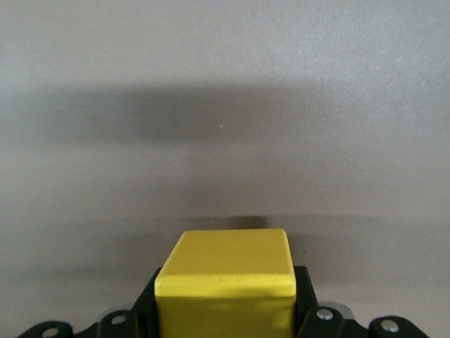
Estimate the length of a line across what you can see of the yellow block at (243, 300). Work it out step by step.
True size ≈ 4.8 cm
Endpoints: (157, 300), (294, 300)
Apparent size = 294 − 157 = 137 px
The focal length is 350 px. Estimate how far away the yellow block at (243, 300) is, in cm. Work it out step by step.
Distance from the camera = focal length × true size ÷ apparent size = 350 × 4.8 ÷ 137 = 12.3 cm
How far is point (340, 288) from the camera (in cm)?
19.5
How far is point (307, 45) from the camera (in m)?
0.171
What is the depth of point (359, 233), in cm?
18.8
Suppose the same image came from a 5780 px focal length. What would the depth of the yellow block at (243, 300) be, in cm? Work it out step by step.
Distance from the camera = focal length × true size ÷ apparent size = 5780 × 4.8 ÷ 137 = 202.5 cm
